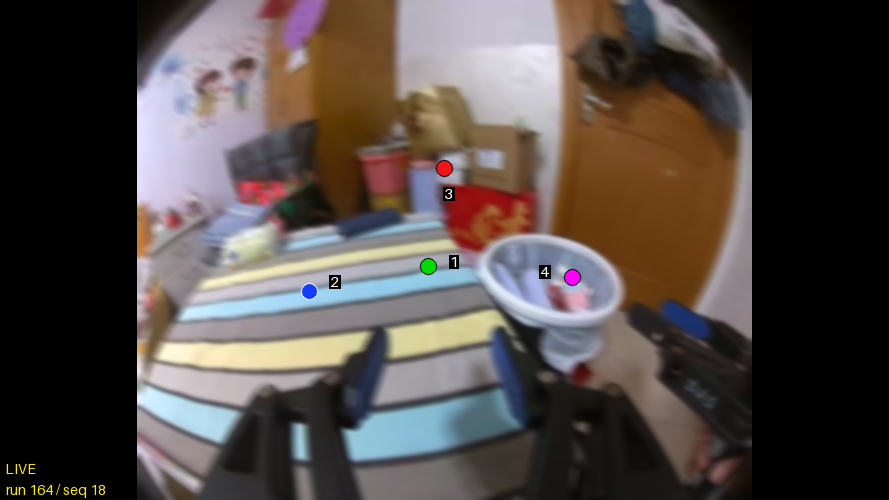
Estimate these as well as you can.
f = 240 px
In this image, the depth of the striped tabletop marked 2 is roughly 30.7 cm.
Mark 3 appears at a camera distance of 96.2 cm.
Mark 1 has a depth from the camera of 36.0 cm.
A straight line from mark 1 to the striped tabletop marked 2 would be 18.4 cm long.
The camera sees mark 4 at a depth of 37.4 cm.
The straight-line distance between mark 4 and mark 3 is 77.4 cm.
